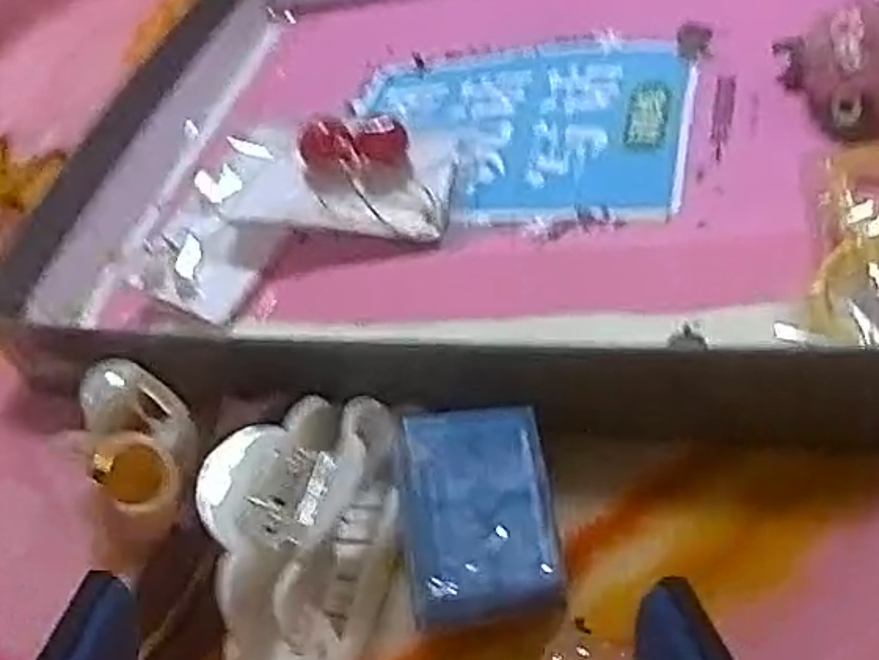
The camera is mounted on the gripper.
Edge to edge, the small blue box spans 3.1 cm.
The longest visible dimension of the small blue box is 4.4 cm.
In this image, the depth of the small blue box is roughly 19.8 cm.
